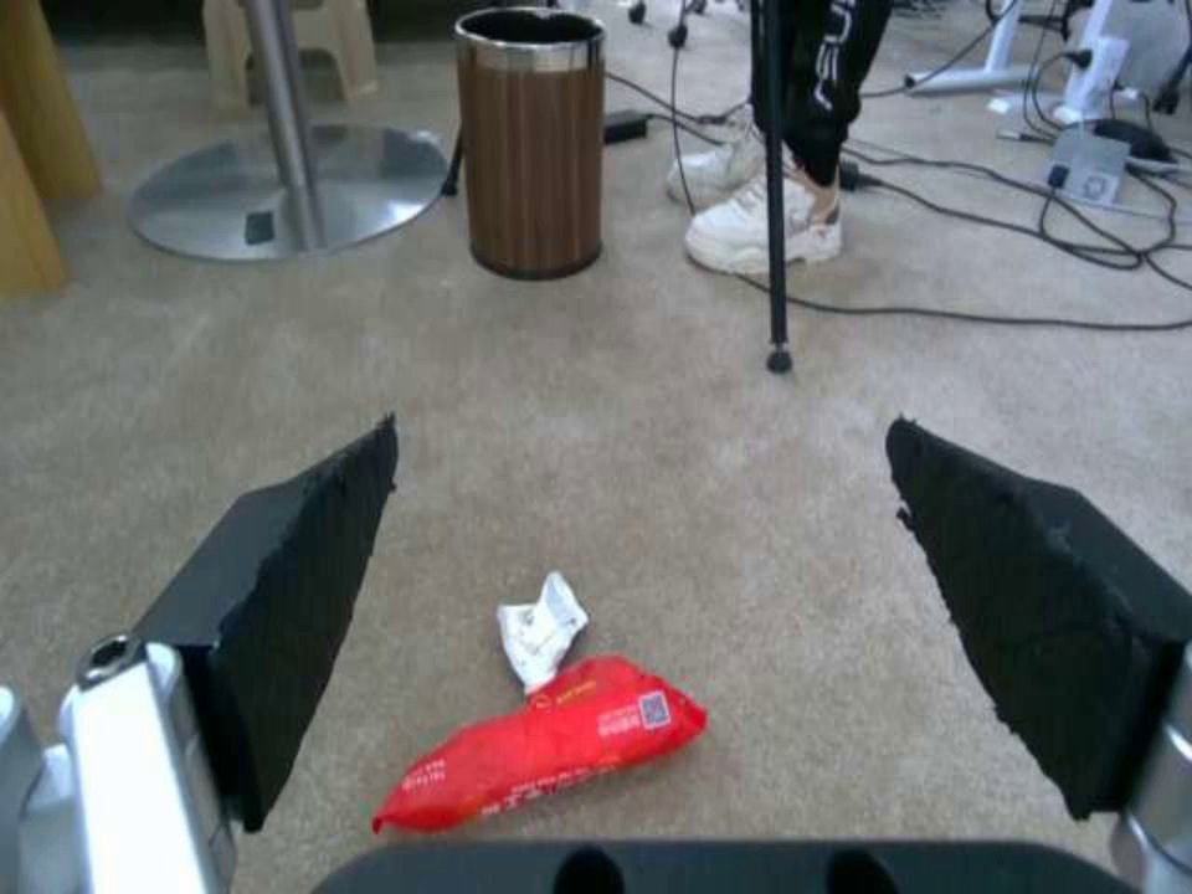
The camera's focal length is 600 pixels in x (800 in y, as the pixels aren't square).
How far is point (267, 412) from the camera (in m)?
0.730
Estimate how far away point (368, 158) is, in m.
1.289
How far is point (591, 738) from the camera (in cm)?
44.3
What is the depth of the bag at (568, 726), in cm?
43.1
